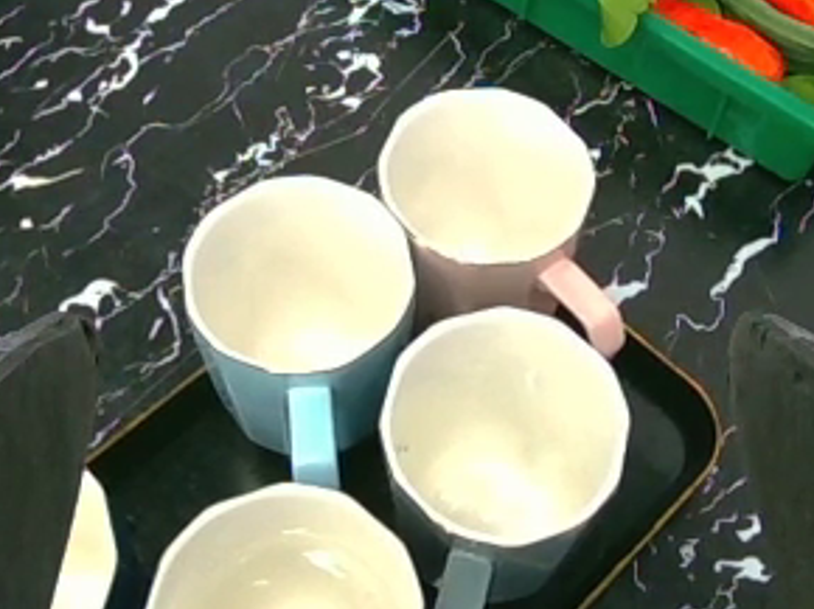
Should a rope on the black tray at (x=172, y=461) be pulled rightwards to centre it in the frame? -> yes
Suppose a light puff of air blows the pink cup at (x=484, y=172) slightly toward the camera's right. Do the pink cup at (x=484, y=172) and the light blue cup at (x=296, y=270) end up closer together or further apart? -> further apart
On a slide of this picture viewed from its reverse side, which way from the pink cup at (x=484, y=172) is the light blue cup at (x=296, y=270), right or left? -> right
If someone looks at a mirrored copy of this photo, which side, left or right, should they search for the black tray at (x=172, y=461)? -> right
